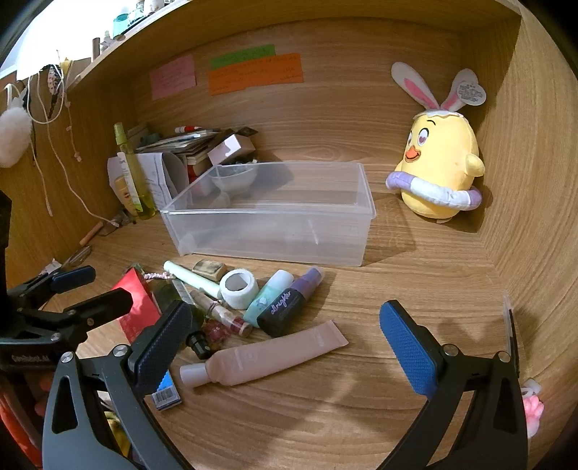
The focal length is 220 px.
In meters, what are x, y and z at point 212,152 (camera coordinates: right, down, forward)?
(-0.146, -0.177, 0.409)

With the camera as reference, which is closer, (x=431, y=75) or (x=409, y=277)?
(x=409, y=277)

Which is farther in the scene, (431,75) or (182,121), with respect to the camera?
(182,121)

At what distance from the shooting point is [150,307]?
0.201 metres

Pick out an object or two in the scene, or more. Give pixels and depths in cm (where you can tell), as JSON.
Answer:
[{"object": "pink tube", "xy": [263, 357], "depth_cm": 16.9}, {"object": "wooden desk", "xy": [415, 289], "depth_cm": 21.7}, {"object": "clear plastic bin", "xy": [274, 231]}, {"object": "tape roll", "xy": [238, 287]}, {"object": "yellow plush chick", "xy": [438, 162], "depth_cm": 23.9}]

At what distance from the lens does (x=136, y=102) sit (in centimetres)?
43.7

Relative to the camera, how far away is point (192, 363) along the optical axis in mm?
175

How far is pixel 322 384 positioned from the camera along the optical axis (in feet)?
0.504

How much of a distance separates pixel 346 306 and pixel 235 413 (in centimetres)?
14.8

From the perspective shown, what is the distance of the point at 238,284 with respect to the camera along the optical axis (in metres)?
0.238

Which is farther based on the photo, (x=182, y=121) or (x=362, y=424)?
(x=182, y=121)

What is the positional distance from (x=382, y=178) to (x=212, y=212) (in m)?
0.353

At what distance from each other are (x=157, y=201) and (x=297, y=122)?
339 mm

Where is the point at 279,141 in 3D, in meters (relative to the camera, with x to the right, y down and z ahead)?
(-0.012, -0.210, 0.441)

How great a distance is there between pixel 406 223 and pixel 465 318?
0.182m

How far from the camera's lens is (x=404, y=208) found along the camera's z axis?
35.1 cm

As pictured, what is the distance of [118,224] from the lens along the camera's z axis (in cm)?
40.8

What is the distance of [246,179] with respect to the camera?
38.6cm
